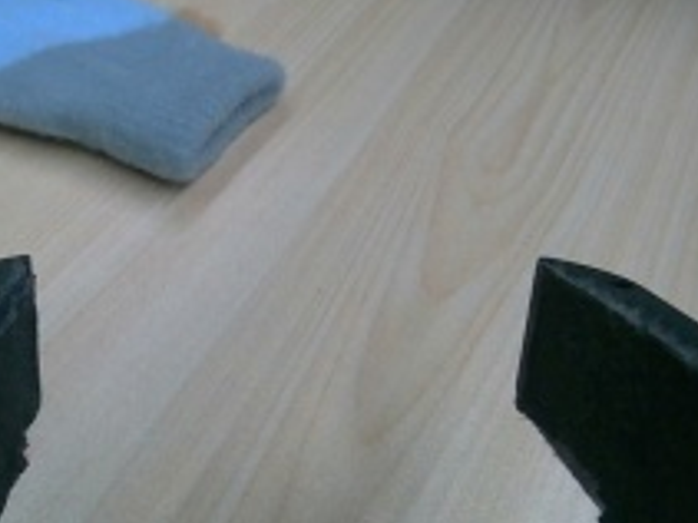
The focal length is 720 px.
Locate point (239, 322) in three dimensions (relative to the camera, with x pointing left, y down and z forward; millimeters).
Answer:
(25, 14, 163)

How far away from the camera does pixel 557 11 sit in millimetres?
275

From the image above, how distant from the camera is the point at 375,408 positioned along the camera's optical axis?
15.6 cm

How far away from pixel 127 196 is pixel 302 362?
6.4 cm

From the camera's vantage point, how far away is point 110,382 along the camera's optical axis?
0.481ft

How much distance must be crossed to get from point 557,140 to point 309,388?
0.386ft

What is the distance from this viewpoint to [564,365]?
0.10 metres

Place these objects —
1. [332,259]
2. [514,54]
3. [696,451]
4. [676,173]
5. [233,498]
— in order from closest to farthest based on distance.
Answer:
[696,451]
[233,498]
[332,259]
[676,173]
[514,54]

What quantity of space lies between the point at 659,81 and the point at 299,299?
0.16 meters

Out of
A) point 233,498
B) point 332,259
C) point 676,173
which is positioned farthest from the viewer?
point 676,173

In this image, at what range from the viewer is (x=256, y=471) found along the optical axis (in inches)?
5.56

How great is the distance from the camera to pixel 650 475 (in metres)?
0.08

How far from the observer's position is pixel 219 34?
9.17 inches

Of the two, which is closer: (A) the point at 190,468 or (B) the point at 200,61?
(A) the point at 190,468

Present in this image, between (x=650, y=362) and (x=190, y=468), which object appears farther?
(x=190, y=468)

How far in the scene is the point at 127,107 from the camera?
7.03 inches

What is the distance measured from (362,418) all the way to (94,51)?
126mm

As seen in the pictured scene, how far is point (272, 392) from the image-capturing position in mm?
153

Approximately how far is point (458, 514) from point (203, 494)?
5.0cm

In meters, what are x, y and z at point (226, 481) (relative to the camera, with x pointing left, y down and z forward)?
(0.024, 0.043, 0.139)

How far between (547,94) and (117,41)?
135 mm

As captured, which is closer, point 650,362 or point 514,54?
point 650,362

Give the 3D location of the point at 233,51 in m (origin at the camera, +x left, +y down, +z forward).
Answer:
(0.034, -0.061, 0.206)
